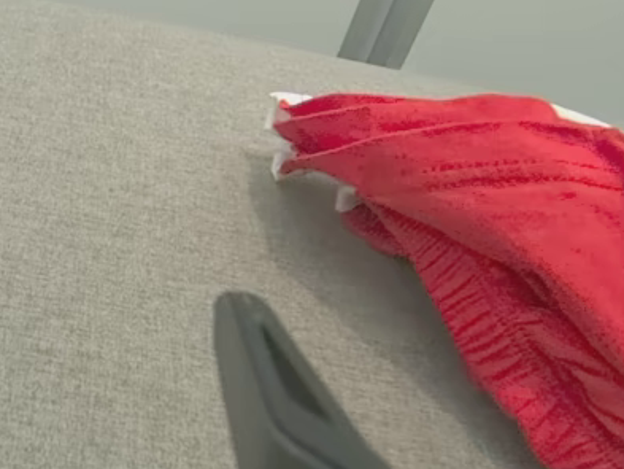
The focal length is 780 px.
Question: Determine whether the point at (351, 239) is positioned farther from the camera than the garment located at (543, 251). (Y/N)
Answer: Y

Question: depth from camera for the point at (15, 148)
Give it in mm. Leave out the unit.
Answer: 276

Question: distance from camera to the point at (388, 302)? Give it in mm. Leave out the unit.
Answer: 279

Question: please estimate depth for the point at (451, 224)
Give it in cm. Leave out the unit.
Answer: 25.1

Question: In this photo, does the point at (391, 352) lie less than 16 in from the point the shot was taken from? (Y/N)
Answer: Y

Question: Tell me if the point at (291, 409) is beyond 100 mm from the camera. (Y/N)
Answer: N

